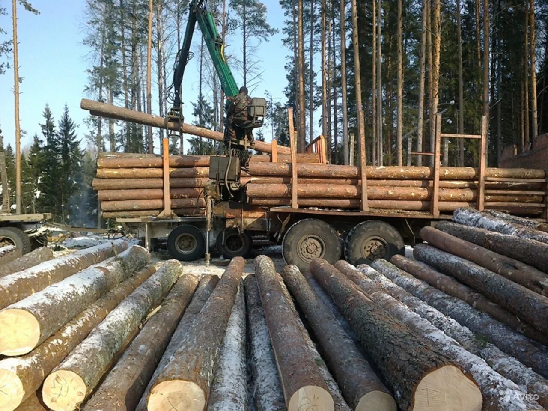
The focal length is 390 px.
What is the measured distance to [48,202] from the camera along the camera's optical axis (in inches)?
1051

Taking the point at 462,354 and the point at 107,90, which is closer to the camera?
the point at 462,354

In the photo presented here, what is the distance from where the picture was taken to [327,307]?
4.95 m

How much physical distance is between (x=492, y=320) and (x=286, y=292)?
8.08 feet

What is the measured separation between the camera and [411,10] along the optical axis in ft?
71.9

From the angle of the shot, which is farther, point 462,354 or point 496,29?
point 496,29

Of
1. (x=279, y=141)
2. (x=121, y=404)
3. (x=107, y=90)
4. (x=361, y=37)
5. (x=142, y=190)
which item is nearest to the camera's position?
(x=121, y=404)

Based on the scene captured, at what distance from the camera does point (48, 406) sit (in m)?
2.92

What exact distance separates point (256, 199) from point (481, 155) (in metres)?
4.53

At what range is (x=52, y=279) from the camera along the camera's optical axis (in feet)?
14.4

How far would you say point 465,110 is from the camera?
23.7 metres

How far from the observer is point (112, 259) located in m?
5.64

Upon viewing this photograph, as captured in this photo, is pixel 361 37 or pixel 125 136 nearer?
pixel 361 37

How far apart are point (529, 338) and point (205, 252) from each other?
7.47m

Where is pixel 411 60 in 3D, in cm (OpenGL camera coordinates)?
(906, 960, -2588)

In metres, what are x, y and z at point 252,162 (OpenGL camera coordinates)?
(-0.53, 1.06, -9.67)

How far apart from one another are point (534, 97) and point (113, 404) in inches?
900

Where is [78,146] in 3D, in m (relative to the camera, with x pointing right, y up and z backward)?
(-16.67, 5.01, -33.34)

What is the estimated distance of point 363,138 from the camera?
25.4ft

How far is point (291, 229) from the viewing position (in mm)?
7730

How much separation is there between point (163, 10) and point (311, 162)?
20.2 metres

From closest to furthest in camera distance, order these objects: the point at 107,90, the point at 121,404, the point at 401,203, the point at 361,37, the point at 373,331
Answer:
1. the point at 121,404
2. the point at 373,331
3. the point at 401,203
4. the point at 361,37
5. the point at 107,90

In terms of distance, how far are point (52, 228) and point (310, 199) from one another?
7.79 meters
